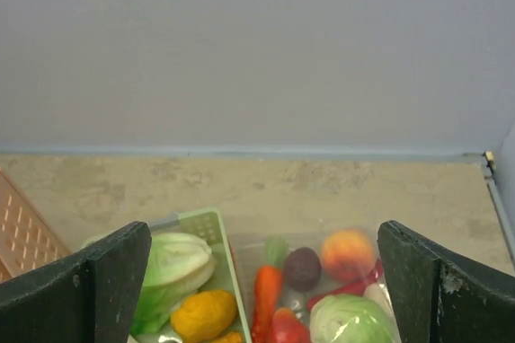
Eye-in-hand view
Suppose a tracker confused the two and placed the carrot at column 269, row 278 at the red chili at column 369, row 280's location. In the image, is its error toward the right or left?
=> right
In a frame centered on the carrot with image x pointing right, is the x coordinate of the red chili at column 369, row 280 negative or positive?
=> positive
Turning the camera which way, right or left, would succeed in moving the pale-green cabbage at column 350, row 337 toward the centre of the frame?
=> right
